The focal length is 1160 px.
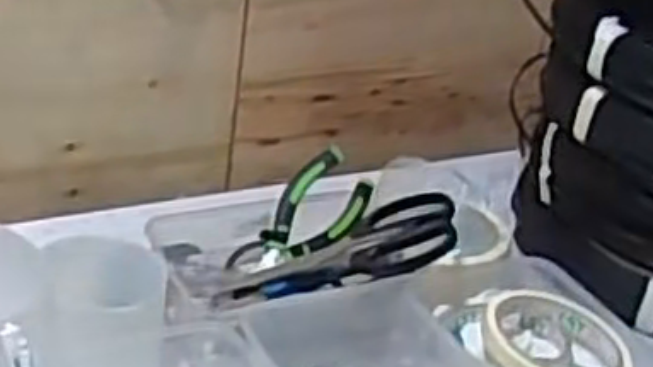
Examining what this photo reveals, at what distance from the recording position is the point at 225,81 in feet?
3.55

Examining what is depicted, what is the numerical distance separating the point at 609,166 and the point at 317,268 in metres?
0.23

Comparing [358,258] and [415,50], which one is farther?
[415,50]

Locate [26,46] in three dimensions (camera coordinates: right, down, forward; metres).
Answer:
(-0.252, -0.114, 0.966)

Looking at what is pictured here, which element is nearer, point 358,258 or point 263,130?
point 358,258

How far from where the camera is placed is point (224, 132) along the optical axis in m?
1.11

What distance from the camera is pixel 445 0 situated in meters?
1.14

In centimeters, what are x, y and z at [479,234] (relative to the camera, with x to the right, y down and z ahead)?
(11.1, 3.7, 84.6)

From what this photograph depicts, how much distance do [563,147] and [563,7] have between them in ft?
0.36

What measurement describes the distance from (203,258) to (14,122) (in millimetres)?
276

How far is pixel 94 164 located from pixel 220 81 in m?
0.14

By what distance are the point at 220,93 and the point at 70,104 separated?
14.6 cm

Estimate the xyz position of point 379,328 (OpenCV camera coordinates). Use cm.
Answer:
(3.4, 9.5, 75.7)

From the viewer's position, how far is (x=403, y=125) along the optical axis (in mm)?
1210

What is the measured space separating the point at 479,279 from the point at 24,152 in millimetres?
434

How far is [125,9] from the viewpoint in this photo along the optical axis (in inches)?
39.34

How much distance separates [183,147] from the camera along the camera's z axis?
1.09 metres

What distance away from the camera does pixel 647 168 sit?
0.82 m

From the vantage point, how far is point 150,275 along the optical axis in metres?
0.74

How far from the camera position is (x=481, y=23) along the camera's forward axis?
117.4cm
